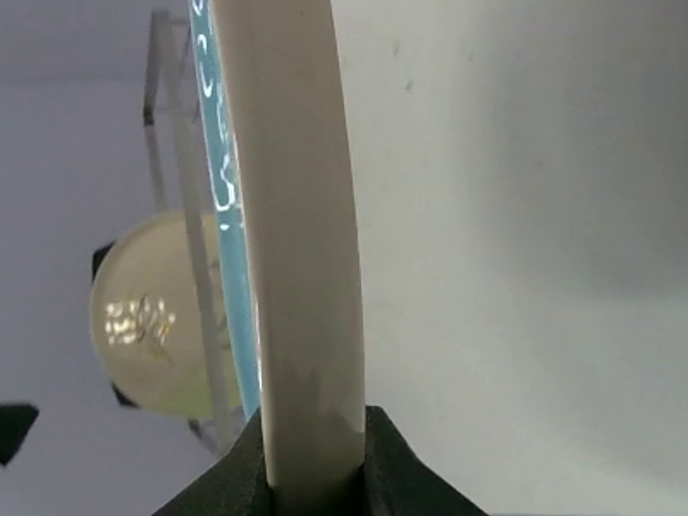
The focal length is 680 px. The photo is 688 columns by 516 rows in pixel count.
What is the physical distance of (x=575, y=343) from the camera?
280 millimetres

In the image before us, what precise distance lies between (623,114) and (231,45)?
196mm

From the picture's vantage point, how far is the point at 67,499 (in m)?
0.872

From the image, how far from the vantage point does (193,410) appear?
0.669 metres

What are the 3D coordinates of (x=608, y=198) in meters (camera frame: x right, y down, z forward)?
(0.098, -0.022, 0.255)

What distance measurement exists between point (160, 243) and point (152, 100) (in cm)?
22.2

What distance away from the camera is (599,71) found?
0.254 metres

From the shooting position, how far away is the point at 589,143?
26.3cm

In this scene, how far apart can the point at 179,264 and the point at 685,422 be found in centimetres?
50.0

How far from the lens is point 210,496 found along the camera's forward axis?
0.089 metres

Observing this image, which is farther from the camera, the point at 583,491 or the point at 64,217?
the point at 64,217

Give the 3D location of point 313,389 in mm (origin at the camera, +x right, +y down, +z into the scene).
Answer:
(-4, 19, 94)

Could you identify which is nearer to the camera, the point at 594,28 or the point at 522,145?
the point at 594,28

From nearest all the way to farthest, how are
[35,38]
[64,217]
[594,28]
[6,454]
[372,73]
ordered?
[594,28] → [372,73] → [6,454] → [35,38] → [64,217]

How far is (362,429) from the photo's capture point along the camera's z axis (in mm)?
101

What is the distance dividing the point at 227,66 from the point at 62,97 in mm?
926

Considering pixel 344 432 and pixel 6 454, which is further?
pixel 6 454

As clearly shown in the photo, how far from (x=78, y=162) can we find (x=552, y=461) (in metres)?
0.793

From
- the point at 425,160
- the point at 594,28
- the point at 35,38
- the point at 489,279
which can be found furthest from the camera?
the point at 35,38

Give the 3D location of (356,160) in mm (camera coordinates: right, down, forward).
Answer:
(9, -69, 497)

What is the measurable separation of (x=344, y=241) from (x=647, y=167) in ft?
0.592

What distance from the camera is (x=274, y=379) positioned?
93 mm

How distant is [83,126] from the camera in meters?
0.920
